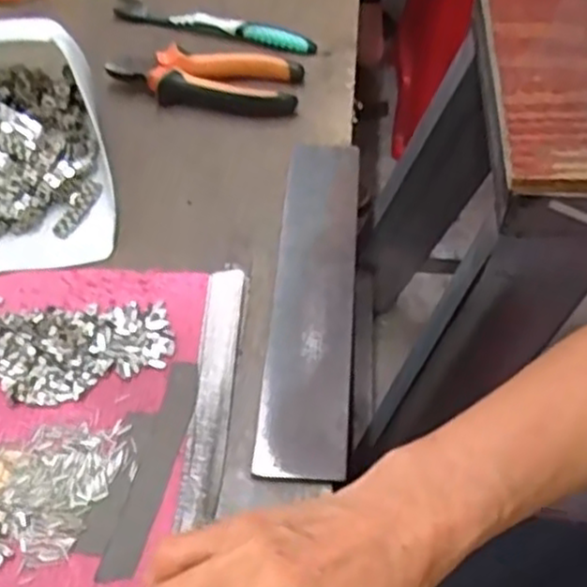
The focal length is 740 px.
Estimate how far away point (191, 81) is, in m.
0.57
